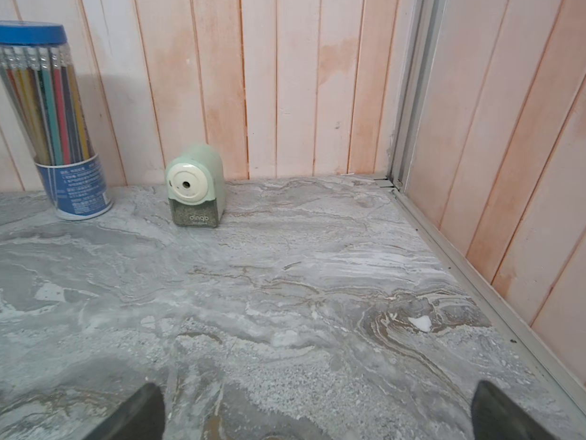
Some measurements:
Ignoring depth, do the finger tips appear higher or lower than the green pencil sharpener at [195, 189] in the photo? The finger tips are lower in the photo.
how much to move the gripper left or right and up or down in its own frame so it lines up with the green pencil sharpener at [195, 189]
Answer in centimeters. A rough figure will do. Go 15 centimeters to the left and 5 centimeters down.
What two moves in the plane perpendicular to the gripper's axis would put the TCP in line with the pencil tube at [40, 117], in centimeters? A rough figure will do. To line the gripper up with the pencil tube at [40, 117] in its own frame, it should move 31 centimeters to the left and 3 centimeters up.
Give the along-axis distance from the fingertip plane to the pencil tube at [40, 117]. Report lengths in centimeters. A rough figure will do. Approx. 29 centimeters.
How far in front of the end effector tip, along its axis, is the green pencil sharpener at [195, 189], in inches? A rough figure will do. 11 inches.
